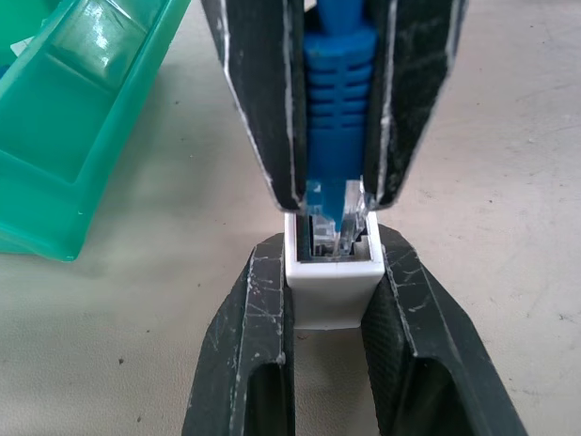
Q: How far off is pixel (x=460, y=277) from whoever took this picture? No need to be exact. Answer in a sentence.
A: The distance from the camera to pixel (x=460, y=277) comes out to 94 millimeters.
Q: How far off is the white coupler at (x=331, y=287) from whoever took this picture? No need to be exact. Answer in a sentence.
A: The distance from the camera to the white coupler at (x=331, y=287) comes out to 74 millimeters.
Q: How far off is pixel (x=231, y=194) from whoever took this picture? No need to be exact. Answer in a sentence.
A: The distance from the camera to pixel (x=231, y=194) comes out to 112 millimeters.
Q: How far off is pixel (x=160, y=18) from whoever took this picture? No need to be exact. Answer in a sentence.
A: The distance from the camera to pixel (x=160, y=18) comes out to 124 millimeters.
